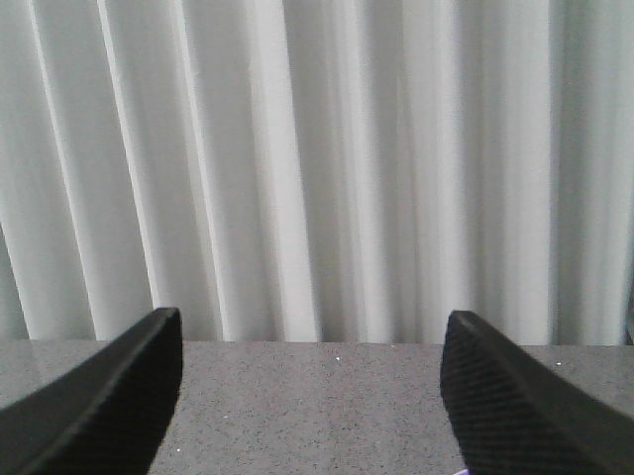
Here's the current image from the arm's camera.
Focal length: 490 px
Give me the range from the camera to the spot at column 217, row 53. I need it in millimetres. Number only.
739
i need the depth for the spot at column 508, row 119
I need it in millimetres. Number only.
701
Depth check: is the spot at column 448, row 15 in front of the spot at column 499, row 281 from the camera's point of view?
Yes.
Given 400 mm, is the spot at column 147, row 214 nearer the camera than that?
No.
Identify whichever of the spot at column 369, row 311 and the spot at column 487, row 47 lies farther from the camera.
spot at column 369, row 311
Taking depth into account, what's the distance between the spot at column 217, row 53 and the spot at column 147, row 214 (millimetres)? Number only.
294
